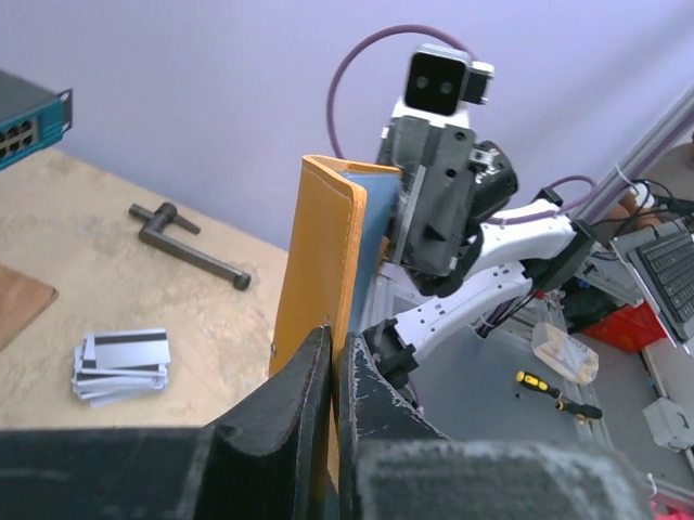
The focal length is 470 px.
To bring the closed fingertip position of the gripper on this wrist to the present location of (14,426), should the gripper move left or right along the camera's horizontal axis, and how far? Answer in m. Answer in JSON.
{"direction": "left", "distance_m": 0.361}

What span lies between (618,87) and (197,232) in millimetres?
716

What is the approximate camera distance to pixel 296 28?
2.261 ft

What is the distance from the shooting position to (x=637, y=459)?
213.3cm

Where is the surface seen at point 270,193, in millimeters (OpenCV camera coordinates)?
(-141, -124, 872)

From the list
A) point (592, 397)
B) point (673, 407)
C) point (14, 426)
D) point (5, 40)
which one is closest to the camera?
point (14, 426)

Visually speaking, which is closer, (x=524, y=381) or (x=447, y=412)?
(x=447, y=412)

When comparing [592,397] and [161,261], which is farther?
[592,397]

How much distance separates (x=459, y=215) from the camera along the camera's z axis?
1.053ft

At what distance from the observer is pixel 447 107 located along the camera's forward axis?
338 millimetres

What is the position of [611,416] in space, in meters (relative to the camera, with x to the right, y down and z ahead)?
(1.330, 0.788, 2.276)

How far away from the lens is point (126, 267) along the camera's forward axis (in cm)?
72.7

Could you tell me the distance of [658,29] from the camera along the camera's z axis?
2.029 feet

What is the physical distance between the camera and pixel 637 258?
0.666 meters

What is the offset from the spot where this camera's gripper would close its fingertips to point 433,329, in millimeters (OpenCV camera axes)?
(120, 69, 482)

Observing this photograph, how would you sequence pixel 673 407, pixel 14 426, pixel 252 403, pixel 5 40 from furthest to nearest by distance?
pixel 673 407, pixel 5 40, pixel 14 426, pixel 252 403

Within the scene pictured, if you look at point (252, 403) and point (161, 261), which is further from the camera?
point (161, 261)

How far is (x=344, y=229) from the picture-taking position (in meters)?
0.125

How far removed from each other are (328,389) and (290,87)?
0.705 metres

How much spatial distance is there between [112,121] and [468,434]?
821 mm

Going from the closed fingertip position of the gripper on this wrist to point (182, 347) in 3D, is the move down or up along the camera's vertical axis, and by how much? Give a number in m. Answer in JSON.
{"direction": "down", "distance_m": 0.099}

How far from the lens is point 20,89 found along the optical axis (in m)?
0.407

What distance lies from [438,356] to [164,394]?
485 mm

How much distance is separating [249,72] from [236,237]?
29.5 cm

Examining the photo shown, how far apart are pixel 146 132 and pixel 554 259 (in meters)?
0.703

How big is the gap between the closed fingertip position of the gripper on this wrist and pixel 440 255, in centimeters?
18.2

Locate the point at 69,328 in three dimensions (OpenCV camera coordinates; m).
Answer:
(-0.364, 0.091, 0.620)
